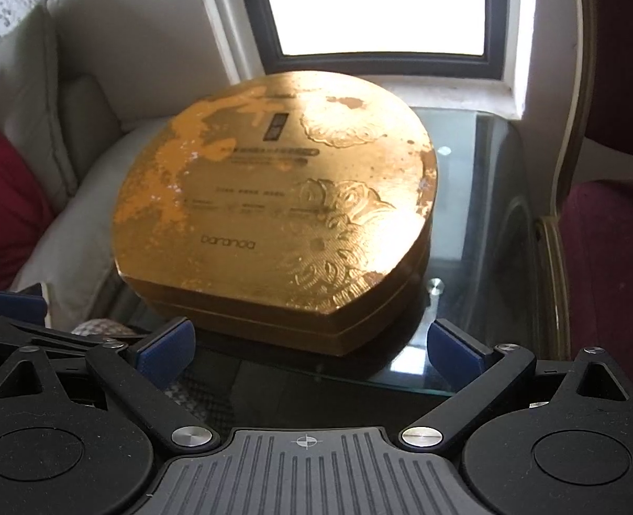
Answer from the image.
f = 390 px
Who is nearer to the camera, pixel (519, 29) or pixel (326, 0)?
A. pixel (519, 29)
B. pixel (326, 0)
A
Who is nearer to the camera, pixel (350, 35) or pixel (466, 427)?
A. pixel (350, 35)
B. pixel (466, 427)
B
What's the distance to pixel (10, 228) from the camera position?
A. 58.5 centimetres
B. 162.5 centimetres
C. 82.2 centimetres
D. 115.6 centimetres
A
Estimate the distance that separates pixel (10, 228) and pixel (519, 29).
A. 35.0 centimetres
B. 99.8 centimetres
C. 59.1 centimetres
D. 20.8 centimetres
B
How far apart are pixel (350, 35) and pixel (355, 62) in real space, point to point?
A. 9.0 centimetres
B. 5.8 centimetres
B
